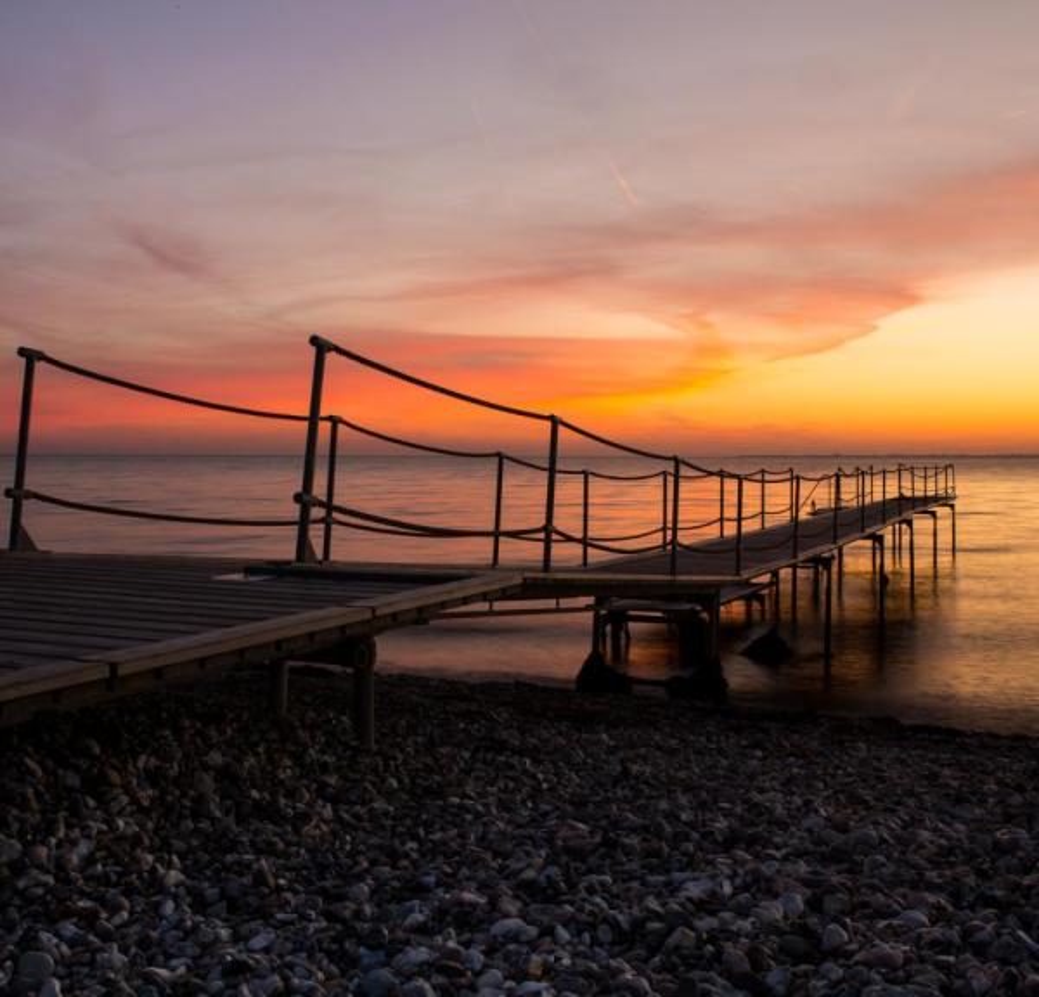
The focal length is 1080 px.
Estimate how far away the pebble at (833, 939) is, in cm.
419.9
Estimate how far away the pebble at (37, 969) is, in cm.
374.2
